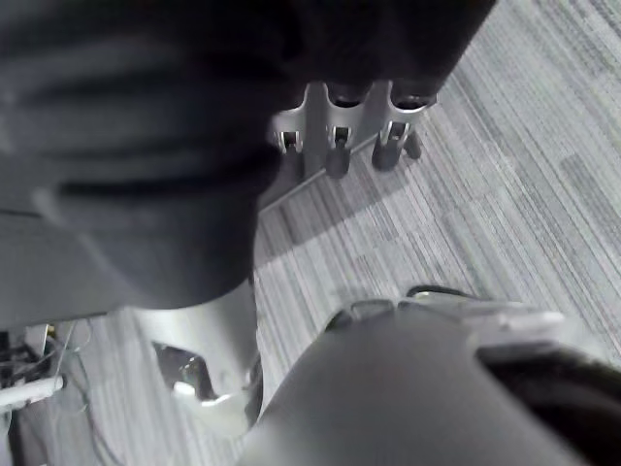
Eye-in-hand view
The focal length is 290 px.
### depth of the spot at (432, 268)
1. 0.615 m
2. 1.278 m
1

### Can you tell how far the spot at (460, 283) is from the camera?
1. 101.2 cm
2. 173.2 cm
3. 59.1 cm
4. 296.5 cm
3

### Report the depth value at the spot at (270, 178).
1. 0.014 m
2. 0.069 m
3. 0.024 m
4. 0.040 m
2

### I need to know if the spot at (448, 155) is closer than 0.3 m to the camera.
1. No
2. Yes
1

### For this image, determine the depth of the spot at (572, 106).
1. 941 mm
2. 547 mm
2

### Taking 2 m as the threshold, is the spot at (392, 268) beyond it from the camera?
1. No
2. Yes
1

